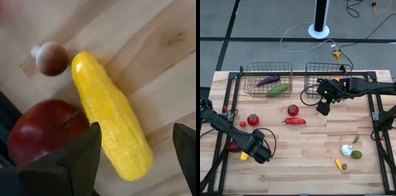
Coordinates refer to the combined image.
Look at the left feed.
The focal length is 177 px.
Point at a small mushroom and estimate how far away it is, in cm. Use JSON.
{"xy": [50, 59], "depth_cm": 14.8}
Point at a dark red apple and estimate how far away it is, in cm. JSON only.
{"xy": [45, 131], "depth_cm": 14.5}
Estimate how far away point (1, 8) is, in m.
0.158
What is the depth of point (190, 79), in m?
0.150
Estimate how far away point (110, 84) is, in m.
0.150
